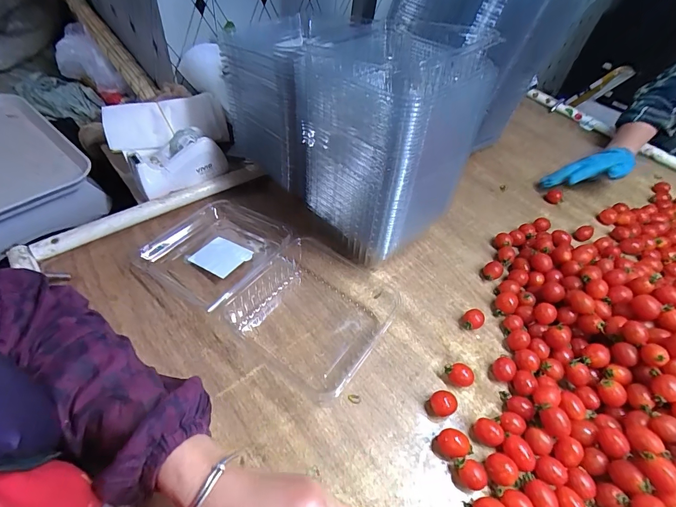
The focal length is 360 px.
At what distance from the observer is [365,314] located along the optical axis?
49.4cm

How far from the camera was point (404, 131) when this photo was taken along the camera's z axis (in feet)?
1.203

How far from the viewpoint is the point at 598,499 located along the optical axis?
37.1cm

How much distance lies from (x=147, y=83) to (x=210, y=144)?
354 mm

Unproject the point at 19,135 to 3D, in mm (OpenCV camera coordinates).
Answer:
(-557, -207, 634)

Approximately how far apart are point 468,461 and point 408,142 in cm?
33.6

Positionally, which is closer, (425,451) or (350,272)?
(425,451)

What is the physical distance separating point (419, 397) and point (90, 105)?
3.226 ft

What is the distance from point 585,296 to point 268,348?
42.3 centimetres

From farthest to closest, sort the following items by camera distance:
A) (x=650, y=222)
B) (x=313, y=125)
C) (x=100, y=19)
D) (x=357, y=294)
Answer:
1. (x=100, y=19)
2. (x=650, y=222)
3. (x=357, y=294)
4. (x=313, y=125)

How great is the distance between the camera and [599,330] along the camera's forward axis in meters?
0.472

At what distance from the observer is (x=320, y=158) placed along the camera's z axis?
48.3 centimetres

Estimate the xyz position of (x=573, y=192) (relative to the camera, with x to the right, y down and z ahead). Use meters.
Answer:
(0.486, -0.126, 0.748)

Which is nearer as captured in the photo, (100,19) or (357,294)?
(357,294)

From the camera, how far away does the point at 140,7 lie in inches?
28.32

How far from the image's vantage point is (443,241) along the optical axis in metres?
0.609

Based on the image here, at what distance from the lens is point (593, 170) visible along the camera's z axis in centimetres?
69.1

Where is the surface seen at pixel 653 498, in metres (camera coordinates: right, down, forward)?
(0.301, 0.233, 0.345)

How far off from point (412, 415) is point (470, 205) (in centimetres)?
41.7

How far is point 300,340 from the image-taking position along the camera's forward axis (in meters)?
0.461

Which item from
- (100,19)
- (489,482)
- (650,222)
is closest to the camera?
(489,482)

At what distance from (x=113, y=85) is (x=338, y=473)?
95.9 centimetres
